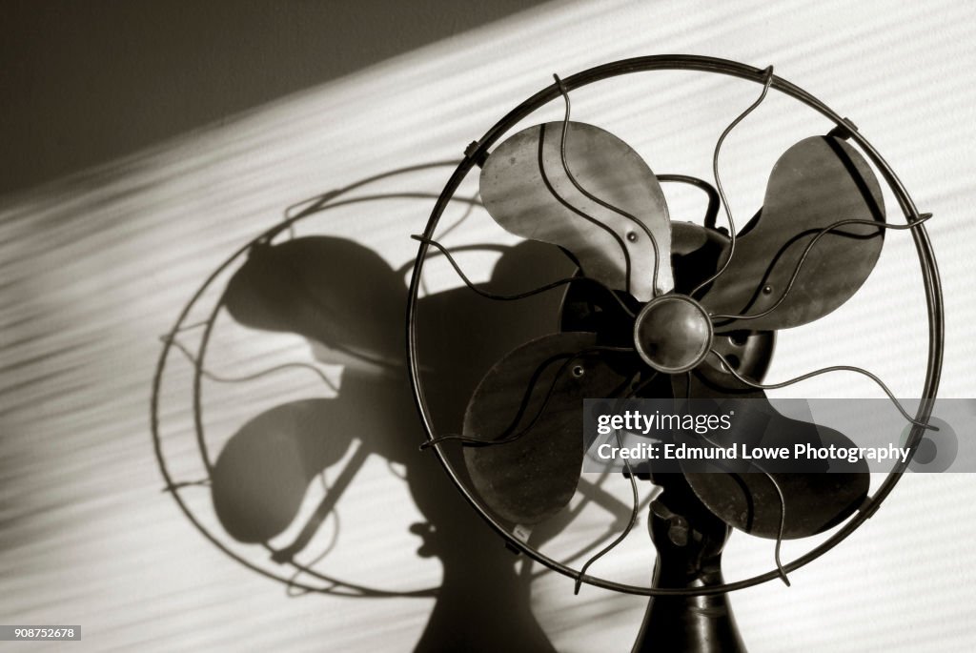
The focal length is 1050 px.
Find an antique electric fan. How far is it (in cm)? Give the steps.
Location: (671, 334)
Edges: (637, 646), (704, 60)
Apparent size = √((704 - 637)² + (646 - 60)²) = 590 px
Physical size ≈ 35.8 cm
Distance from the camera = focal length × physical size / apparent size = 1050 × 35.8 / 590 = 63.7 cm
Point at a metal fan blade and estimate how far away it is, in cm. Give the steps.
Location: (797, 488)
Edges: (687, 471), (861, 501)
Apparent size = √((861 - 687)² + (501 - 471)²) = 177 px
Physical size ≈ 10.5 cm
Distance from the camera = focal length × physical size / apparent size = 1050 × 10.5 / 177 = 62.3 cm
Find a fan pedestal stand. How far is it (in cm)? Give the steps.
Location: (687, 570)
Edges: (678, 475), (691, 652)
Apparent size = √((691 - 678)² + (652 - 475)²) = 177 px
Physical size ≈ 11.3 cm
Distance from the camera = focal length × physical size / apparent size = 1050 × 11.3 / 177 = 67.0 cm
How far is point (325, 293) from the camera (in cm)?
83.2
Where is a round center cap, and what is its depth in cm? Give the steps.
Location: (673, 333)
Edges: (660, 371), (685, 295)
Apparent size = √((685 - 660)² + (371 - 295)²) = 80 px
Physical size ≈ 4.6 cm
Distance from the camera = focal length × physical size / apparent size = 1050 × 4.6 / 80 = 60.4 cm
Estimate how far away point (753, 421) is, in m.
0.636
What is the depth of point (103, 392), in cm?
85.9
